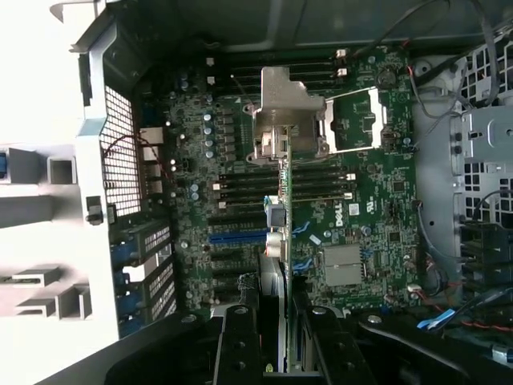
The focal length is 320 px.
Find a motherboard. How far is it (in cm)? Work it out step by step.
Position in the image: (353, 238)
Opposite edges: (165, 188), (414, 174)
Size in pixels = sqrt((414 - 165)**2 + (188 - 174)**2) = 249 px
Actual size ~ 28.7 cm
Distance from the camera = focal length * actual size / size in pixels = 320 * 28.7 / 249 = 36.9 cm
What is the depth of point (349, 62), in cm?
34.7
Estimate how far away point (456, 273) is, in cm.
37.0
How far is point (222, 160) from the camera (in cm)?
35.7
